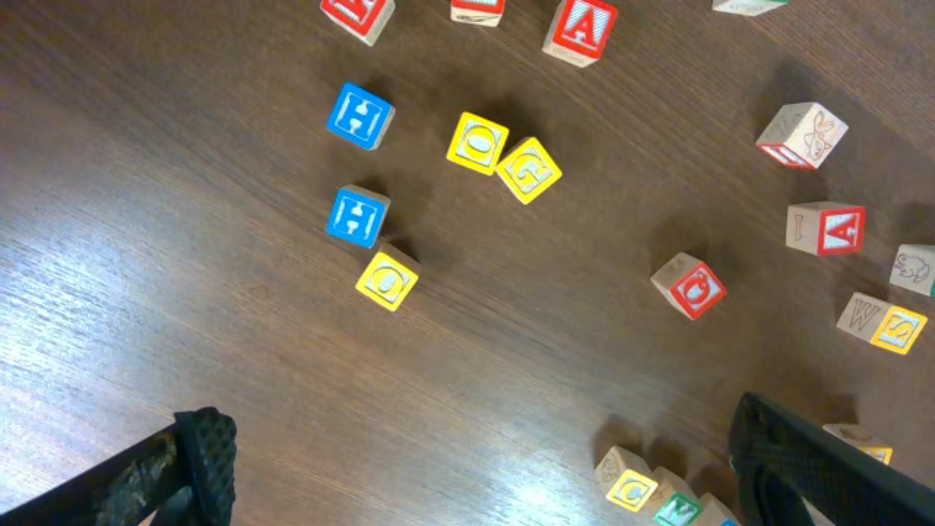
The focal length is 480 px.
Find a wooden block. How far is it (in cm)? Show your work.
Pixel: (804, 133)
Opposite edges: (776, 116), (827, 154)
Span in pixels = sqrt((827 - 776)^2 + (154 - 116)^2) = 64 px
Actual span ≈ 3.9 cm
Distance from the camera = focal length * actual span / span in pixels = 480 * 3.9 / 64 = 29.2 cm
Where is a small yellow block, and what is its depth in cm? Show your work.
Pixel: (478, 140)
Opposite edges: (468, 167), (486, 120)
Span in pixels = sqrt((486 - 468)^2 + (167 - 120)^2) = 50 px
Actual span ≈ 2.9 cm
Distance from the camera = focal length * actual span / span in pixels = 480 * 2.9 / 50 = 27.8 cm
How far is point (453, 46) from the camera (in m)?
0.302
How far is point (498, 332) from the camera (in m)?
0.351
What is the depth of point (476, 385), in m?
0.361
